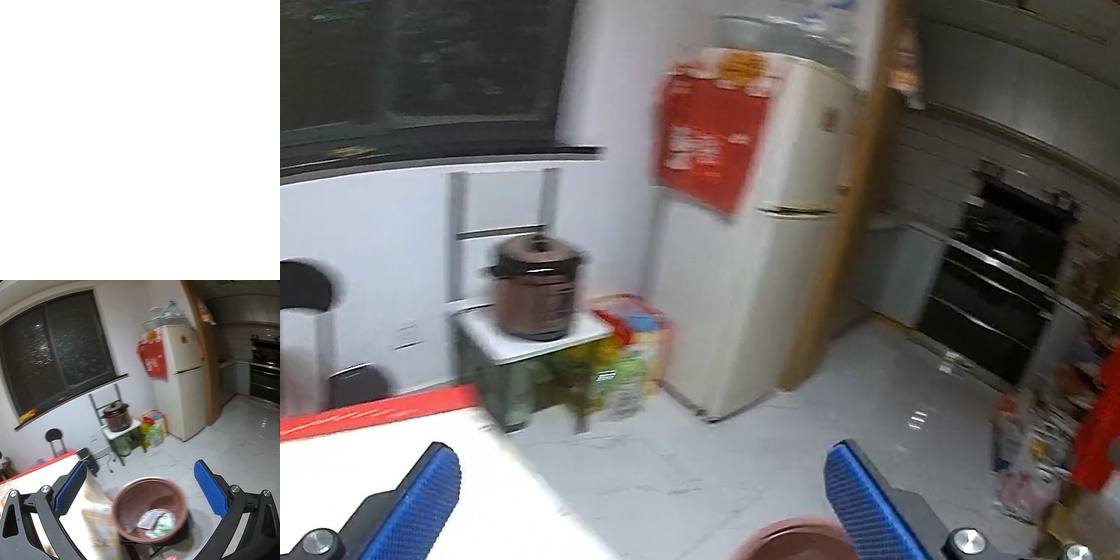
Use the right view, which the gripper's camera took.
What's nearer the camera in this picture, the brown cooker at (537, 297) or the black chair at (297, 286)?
the black chair
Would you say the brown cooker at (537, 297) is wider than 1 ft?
no
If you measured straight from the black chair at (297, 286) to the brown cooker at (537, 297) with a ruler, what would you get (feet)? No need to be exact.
2 ft
